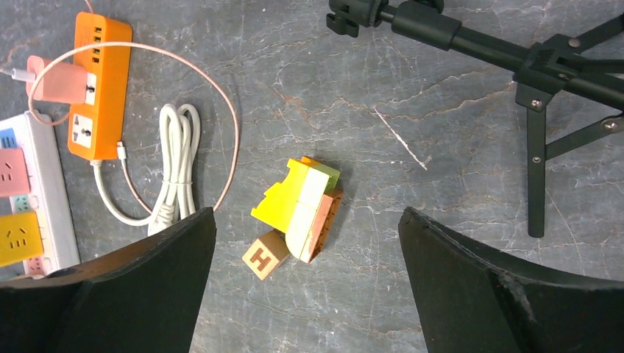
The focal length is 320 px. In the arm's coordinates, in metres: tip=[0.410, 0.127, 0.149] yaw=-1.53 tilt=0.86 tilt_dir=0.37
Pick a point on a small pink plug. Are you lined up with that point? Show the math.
Small pink plug: at (61, 88)
Spot straight below the gripper: (366, 183)
Offset right in the image ≈ -0.308 m
Offset up in the image ≈ 0.095 m
Image right, in the arm's axes = (cos(yaw), sin(yaw)) = (cos(-1.53), sin(-1.53)) = (0.041, -0.999)
Image up, in the arm's axes = (-sin(yaw), cos(yaw)) = (0.999, 0.041)
Move = offset right · image right + offset up · image up = -0.308 · (0.041, -0.999) + 0.095 · (0.999, 0.041) = (0.082, 0.312) m
Goal = tip + move = (0.410, 0.127) + (0.082, 0.312) = (0.492, 0.439) m
Distance to move = √(0.082² + 0.312²) = 0.323 m
Lined up (within 0.02 m)? 0.323 ≥ 0.02, so no
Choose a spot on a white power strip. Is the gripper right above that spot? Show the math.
White power strip: at (24, 134)
Spot straight below the gripper: (366, 183)
Offset right in the image ≈ -0.433 m
Offset up in the image ≈ 0.052 m
Image right, in the arm's axes = (cos(yaw), sin(yaw)) = (cos(-1.53), sin(-1.53)) = (0.041, -0.999)
Image up, in the arm's axes = (-sin(yaw), cos(yaw)) = (0.999, 0.041)
Move = offset right · image right + offset up · image up = -0.433 · (0.041, -0.999) + 0.052 · (0.999, 0.041) = (0.034, 0.435) m
Goal = tip + move = (0.410, 0.127) + (0.034, 0.435) = (0.444, 0.562) m
Distance to move = √(0.034² + 0.435²) = 0.436 m
Lined up (within 0.02 m)? 0.436 ≥ 0.02, so no
